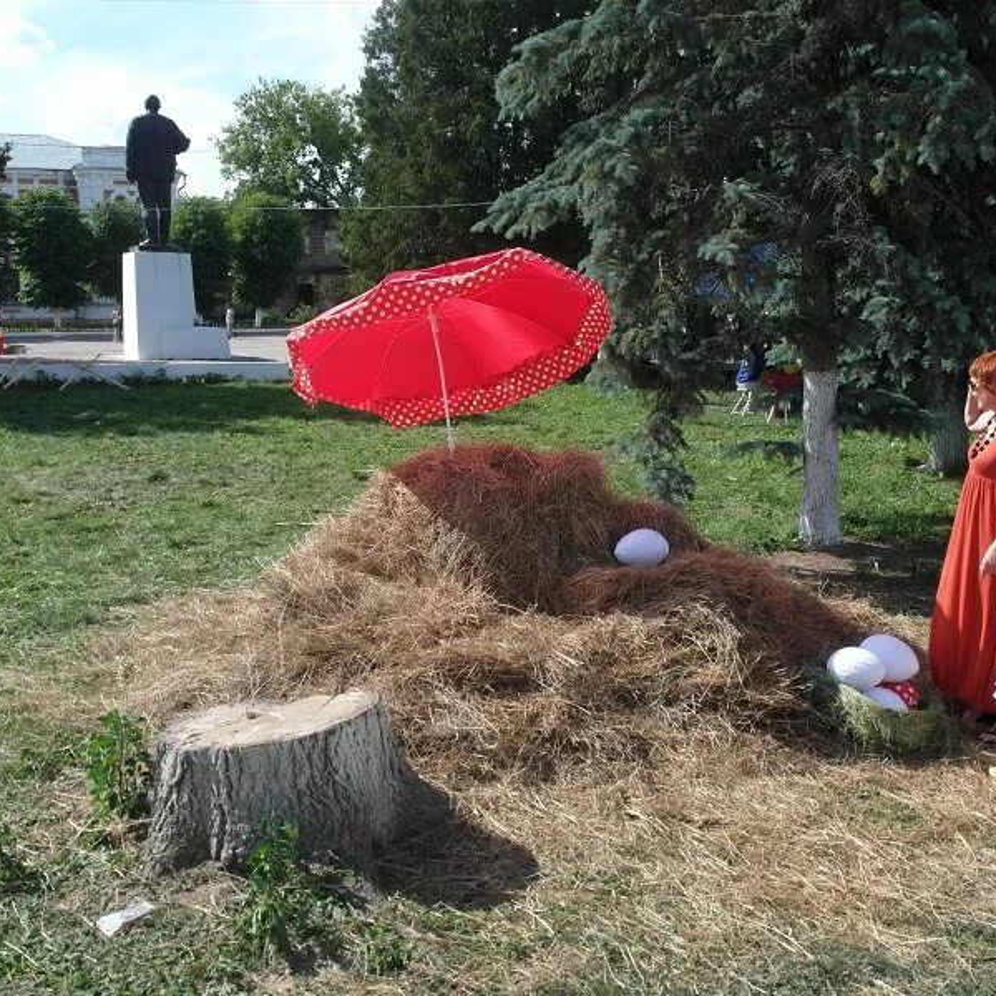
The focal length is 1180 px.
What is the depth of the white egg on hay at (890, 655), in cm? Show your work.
Edge pixels: (877, 633), (908, 681)
Physical size ≈ 25.1 cm
Apparent size = √((908 − 877)² + (681 − 633)²) = 57 px
Distance from the camera = focal length × physical size / apparent size = 1180 × 25.1 / 57 = 519.6 cm
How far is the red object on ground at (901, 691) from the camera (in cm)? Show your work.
Edge pixels: (885, 682), (917, 707)
Physical size ≈ 18.0 cm
Apparent size = √((917 − 885)² + (707 − 682)²) = 41 px
Distance from the camera = focal length × physical size / apparent size = 1180 × 18.0 / 41 = 518.0 cm
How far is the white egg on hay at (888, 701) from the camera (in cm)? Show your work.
Edge pixels: (867, 691), (908, 709)
Physical size ≈ 19.2 cm
Apparent size = √((908 − 867)² + (709 − 691)²) = 45 px
Distance from the camera = focal length × physical size / apparent size = 1180 × 19.2 / 45 = 503.5 cm
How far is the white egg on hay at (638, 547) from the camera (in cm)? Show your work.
Edge pixels: (614, 547), (669, 547)
Physical size ≈ 26.8 cm
Apparent size = 669 − 614 = 55 px
Distance from the camera = focal length × physical size / apparent size = 1180 × 26.8 / 55 = 575.0 cm
